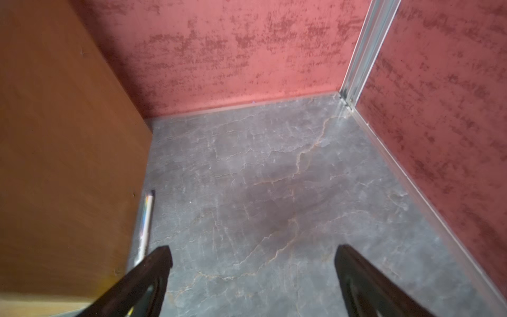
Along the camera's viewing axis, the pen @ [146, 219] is 25.3 centimetres out.
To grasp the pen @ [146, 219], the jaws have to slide left.
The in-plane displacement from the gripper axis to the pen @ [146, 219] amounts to 14.9 centimetres to the left and 10.1 centimetres down.
